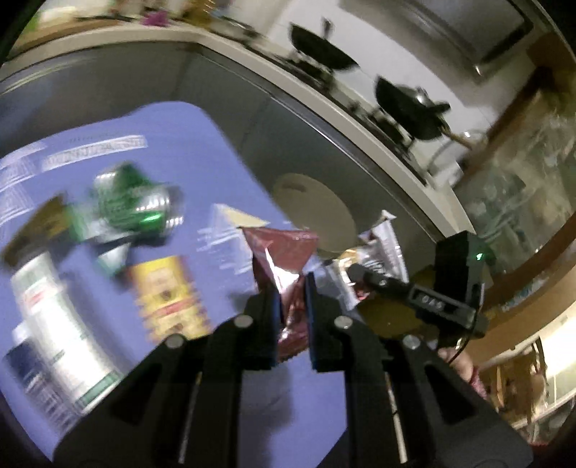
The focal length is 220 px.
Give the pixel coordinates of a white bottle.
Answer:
(53, 334)

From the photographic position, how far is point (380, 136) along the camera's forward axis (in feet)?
1.958

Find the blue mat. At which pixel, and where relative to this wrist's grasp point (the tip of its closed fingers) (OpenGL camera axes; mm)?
(222, 180), offset (-101, 107, -184)

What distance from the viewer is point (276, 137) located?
2.045 ft

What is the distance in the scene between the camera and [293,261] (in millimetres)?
116

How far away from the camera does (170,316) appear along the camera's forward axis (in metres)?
0.160

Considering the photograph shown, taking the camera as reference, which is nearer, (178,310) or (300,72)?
(178,310)

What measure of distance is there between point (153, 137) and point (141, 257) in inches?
8.19

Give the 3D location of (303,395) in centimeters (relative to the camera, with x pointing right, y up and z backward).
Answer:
(1.4, -18.8, -19.9)

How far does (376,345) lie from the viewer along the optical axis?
6.3 centimetres

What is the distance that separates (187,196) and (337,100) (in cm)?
52.0

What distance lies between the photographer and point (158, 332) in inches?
5.78

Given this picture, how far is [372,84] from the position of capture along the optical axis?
2.758 feet

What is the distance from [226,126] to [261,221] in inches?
20.08

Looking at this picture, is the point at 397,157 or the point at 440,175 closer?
the point at 397,157

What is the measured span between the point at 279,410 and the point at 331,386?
3.06 inches

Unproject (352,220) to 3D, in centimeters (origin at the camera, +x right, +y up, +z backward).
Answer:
(14.8, 2.0, -52.3)

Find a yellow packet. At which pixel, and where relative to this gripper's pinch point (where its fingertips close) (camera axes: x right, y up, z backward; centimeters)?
(166, 294), offset (-11.1, -2.4, -3.8)

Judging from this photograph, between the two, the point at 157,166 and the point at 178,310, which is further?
the point at 157,166

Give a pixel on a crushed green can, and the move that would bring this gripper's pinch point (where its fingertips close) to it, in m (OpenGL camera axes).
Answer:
(133,201), offset (-0.146, 0.060, -0.037)

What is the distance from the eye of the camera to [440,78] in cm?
67.5

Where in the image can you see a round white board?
[313,209]

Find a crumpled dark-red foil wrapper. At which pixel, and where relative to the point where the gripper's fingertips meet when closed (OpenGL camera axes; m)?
(284, 259), offset (-0.003, 0.019, 0.015)
